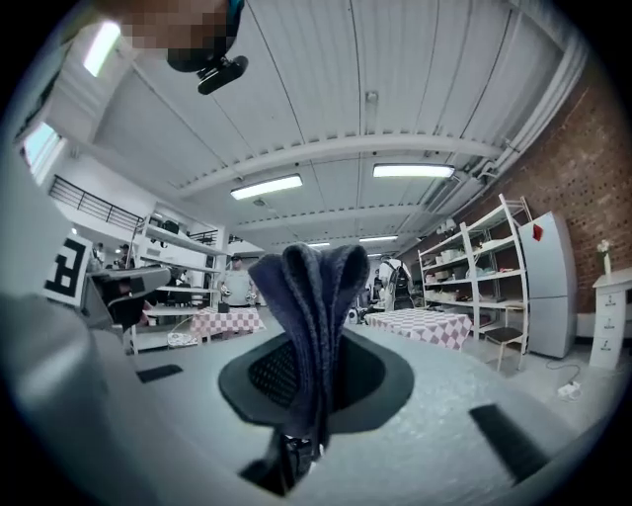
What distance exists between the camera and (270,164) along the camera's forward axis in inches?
72.13

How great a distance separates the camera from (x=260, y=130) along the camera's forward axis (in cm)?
147.1

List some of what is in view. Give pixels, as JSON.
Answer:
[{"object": "cloth", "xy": [314, 306]}]

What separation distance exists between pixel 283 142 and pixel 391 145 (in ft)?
4.557

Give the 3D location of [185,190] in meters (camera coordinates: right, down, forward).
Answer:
(-2.502, -1.111, 2.136)

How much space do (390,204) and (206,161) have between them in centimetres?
373.6

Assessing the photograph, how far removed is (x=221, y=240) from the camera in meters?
3.444

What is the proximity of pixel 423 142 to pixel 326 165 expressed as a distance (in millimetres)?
1420

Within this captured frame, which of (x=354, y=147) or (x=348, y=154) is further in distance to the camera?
(x=348, y=154)

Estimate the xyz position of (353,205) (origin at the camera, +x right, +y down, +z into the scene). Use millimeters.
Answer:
(823, -1018, 3299)

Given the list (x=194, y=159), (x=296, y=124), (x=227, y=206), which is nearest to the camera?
(x=296, y=124)

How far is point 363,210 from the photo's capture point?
3.463m

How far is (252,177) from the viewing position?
90.80 inches

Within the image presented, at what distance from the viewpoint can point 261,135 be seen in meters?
1.545

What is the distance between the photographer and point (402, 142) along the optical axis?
4.817ft

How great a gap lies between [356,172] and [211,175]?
2435 millimetres

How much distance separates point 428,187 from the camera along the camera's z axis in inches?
97.68

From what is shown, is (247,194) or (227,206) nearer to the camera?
(247,194)
